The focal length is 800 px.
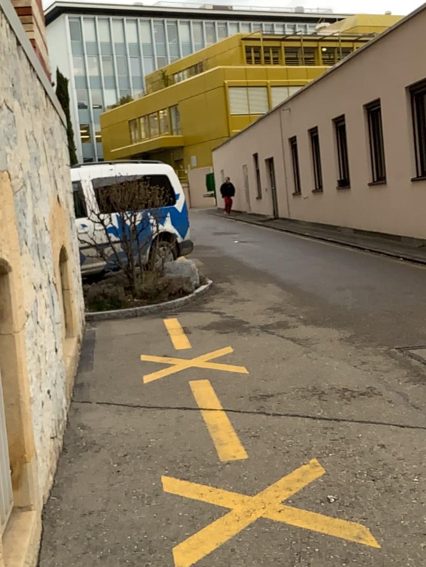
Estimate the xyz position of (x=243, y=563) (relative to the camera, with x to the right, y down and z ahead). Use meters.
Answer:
(0.11, 1.04, 3.08)

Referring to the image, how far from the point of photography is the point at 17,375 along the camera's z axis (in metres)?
3.33

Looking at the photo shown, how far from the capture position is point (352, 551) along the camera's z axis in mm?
3114

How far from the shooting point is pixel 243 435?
4.55m

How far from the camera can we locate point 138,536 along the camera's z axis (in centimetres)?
336

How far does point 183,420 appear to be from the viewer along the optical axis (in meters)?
4.96

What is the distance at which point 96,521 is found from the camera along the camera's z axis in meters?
3.52

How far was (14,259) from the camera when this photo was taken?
3396 millimetres

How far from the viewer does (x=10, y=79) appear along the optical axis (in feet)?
12.5

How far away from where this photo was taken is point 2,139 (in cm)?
347
